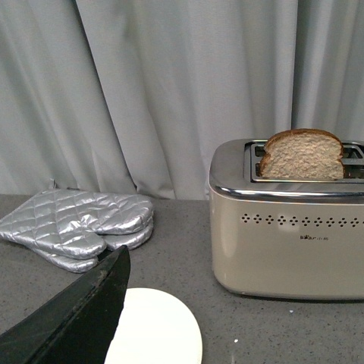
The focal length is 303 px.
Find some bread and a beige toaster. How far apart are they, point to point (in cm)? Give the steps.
Bread: at (303, 154), depth ≈ 34.2 cm
Beige toaster: at (316, 227), depth ≈ 33.7 cm
Difference in the image plane ≈ 8.2 cm
Depth difference = 34.2 − 33.7 = 0.5 cm
Distance = √(difference in the image plane² + depth difference²) = √(8.2² + 0.5²) = 8.2 cm
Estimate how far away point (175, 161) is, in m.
0.617
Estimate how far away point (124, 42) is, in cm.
47.9
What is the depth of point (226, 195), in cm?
33.1
